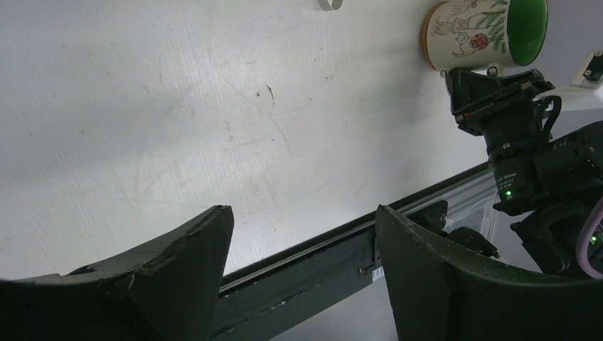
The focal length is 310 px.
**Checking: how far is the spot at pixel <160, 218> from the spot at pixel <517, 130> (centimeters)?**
The distance is about 42.5 centimeters.

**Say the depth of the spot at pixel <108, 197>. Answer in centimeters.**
Around 32.2 centimeters.

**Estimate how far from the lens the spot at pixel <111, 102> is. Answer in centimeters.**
Roughly 29.6 centimeters.

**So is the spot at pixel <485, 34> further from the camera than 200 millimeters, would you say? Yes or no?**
Yes

